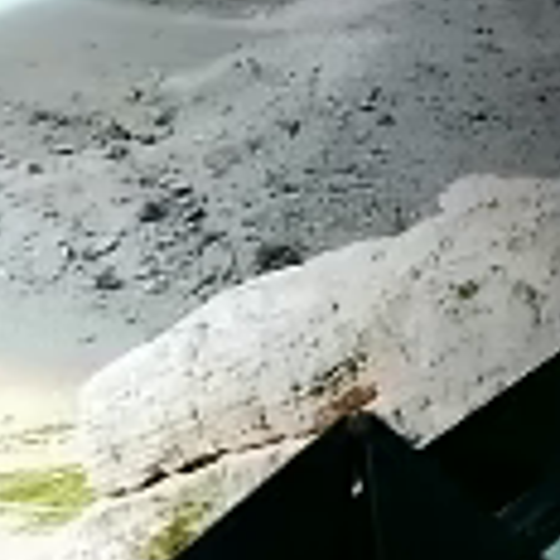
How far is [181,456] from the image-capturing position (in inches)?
16.42

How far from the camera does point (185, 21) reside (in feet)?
1.493

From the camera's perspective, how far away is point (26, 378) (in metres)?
0.410

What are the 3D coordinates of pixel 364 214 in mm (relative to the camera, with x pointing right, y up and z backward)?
(34, 27, -472)

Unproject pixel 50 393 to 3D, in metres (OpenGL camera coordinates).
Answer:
(-0.081, -0.040, -0.412)

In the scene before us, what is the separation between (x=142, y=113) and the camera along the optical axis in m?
0.442

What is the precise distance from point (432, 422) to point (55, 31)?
0.211 meters

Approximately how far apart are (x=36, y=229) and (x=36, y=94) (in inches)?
2.00

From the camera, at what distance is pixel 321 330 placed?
0.455m

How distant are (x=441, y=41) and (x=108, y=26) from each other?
0.147m

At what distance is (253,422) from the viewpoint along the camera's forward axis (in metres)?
0.429

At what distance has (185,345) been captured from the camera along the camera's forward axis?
1.419 feet

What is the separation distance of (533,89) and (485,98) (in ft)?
0.089

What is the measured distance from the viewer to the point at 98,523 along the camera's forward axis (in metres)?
0.402

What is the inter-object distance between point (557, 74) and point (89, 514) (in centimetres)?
28.5

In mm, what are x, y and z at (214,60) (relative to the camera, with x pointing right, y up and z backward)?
(-25, 86, -457)

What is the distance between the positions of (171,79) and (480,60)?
5.63 inches

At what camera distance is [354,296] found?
1.522 ft
